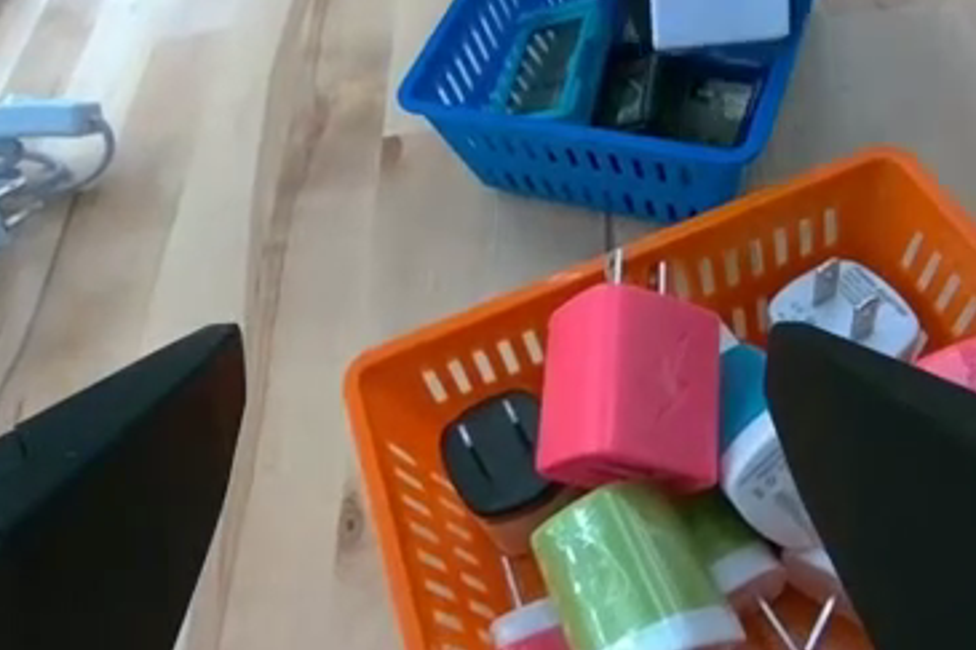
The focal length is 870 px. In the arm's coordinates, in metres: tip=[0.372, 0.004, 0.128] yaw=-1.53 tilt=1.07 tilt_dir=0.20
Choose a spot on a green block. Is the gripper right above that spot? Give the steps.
Green block: pixel (624, 571)
Where the gripper would land: (600, 553)
Offset right in the image ≈ 0.004 m
Offset up in the image ≈ -0.004 m
Image right, in the arm's axes = (cos(yaw), sin(yaw)) = (cos(-1.53), sin(-1.53)) = (0.041, -0.999)
Image up, in the arm's axes = (-sin(yaw), cos(yaw)) = (0.999, 0.041)
Move = offset right · image right + offset up · image up = 0.004 · (0.041, -0.999) + (-0.004) · (0.999, 0.041) = (-0.004, -0.004) m
New position = tip + move = (0.372, 0.004) + (-0.004, -0.004) = (0.368, 0.000) m
Distance to move = √((-0.004)² + (-0.004)²) = 0.006 m
Lined up (within 0.02 m)? 0.006 < 0.02, so yes
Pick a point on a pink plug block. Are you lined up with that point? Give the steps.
Pink plug block: pixel (624, 381)
Where the gripper would land: (600, 553)
Offset right in the image ≈ 0.010 m
Offset up in the image ≈ 0.031 m
Image right, in the arm's axes = (cos(yaw), sin(yaw)) = (cos(-1.53), sin(-1.53)) = (0.041, -0.999)
Image up, in the arm's axes = (-sin(yaw), cos(yaw)) = (0.999, 0.041)
Move = offset right · image right + offset up · image up = 0.010 · (0.041, -0.999) + 0.031 · (0.999, 0.041) = (0.031, -0.009) m
New position = tip + move = (0.372, 0.004) + (0.031, -0.009) = (0.403, -0.005) m
Distance to move = √(0.031² + (-0.009)²) = 0.032 m
Lined up (within 0.02 m)? 0.032 ≥ 0.02, so no
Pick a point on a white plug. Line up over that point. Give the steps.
White plug: pixel (840, 308)
Where the gripper would land: (600, 553)
Offset right in the image ≈ 0.062 m
Offset up in the image ≈ 0.059 m
Image right, in the arm's axes = (cos(yaw), sin(yaw)) = (cos(-1.53), sin(-1.53)) = (0.041, -0.999)
Image up, in the arm's axes = (-sin(yaw), cos(yaw)) = (0.999, 0.041)
Move = offset right · image right + offset up · image up = 0.062 · (0.041, -0.999) + 0.059 · (0.999, 0.041) = (0.061, -0.060) m
New position = tip + move = (0.372, 0.004) + (0.061, -0.060) = (0.433, -0.056) m
Distance to move = √(0.061² + (-0.060)²) = 0.086 m
Lined up before the move (within 0.02 m)? 0.086 ≥ 0.02, so no
